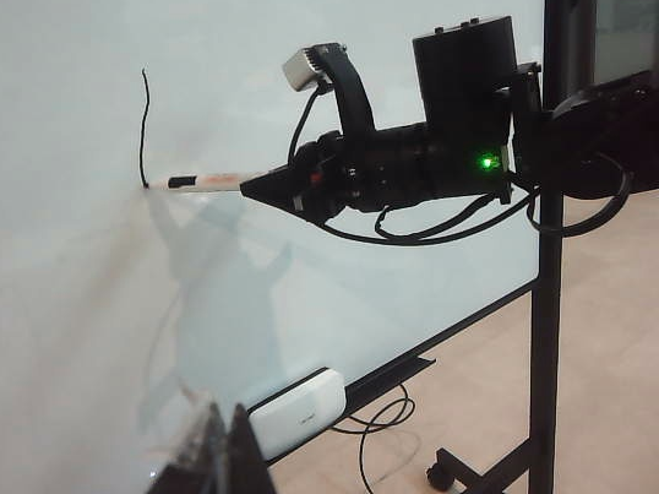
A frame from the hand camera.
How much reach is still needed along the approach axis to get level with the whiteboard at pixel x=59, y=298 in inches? About 12.7in.
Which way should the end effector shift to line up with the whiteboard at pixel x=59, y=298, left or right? Left.
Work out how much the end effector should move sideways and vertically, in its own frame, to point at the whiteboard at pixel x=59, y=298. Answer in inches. Left by 7.3in / down by 9.2in.
